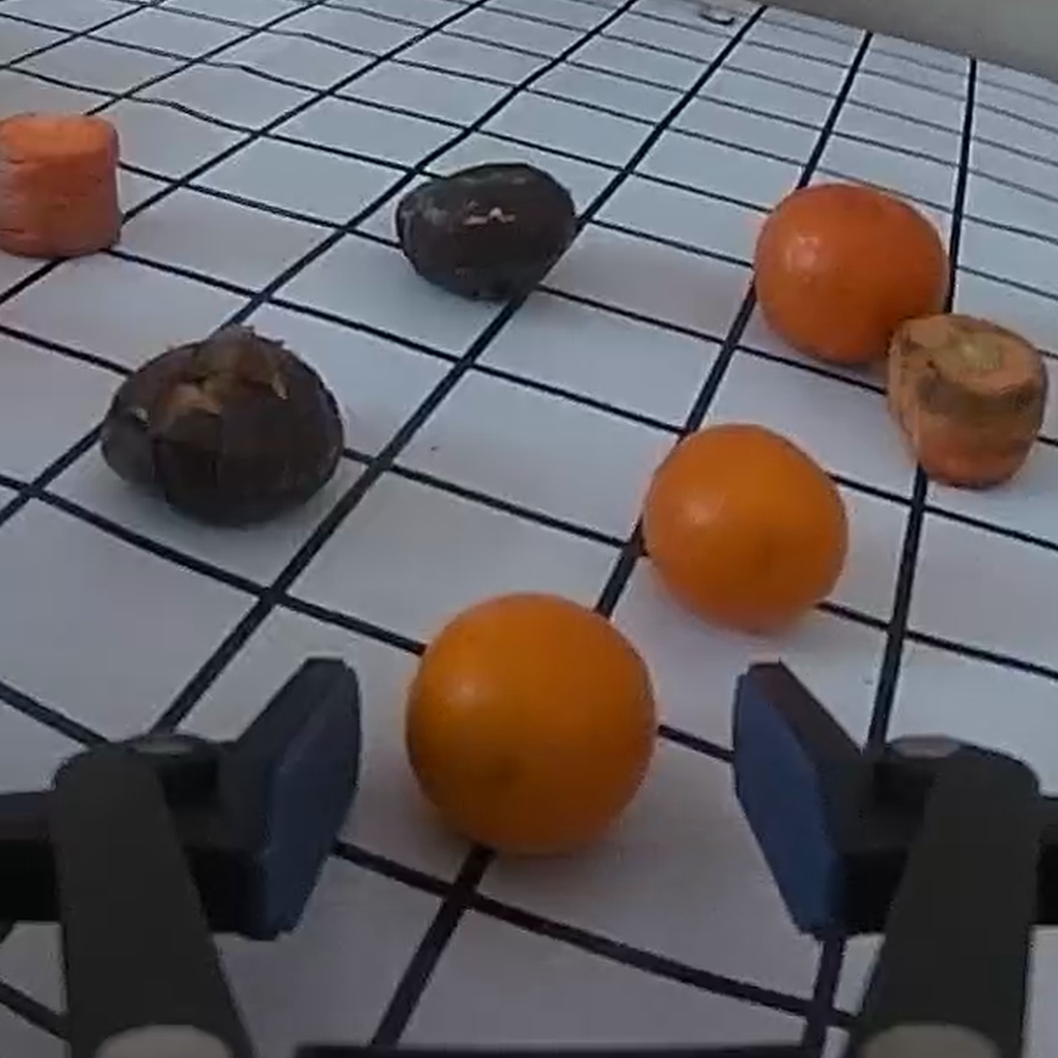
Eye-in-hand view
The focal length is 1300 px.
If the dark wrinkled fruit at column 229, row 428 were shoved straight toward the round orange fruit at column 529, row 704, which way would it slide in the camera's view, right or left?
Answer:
Right
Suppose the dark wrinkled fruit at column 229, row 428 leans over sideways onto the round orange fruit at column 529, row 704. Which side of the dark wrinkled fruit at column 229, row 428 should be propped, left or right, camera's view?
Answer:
Right
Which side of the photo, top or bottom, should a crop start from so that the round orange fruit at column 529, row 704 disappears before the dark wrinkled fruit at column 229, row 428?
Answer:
Bottom
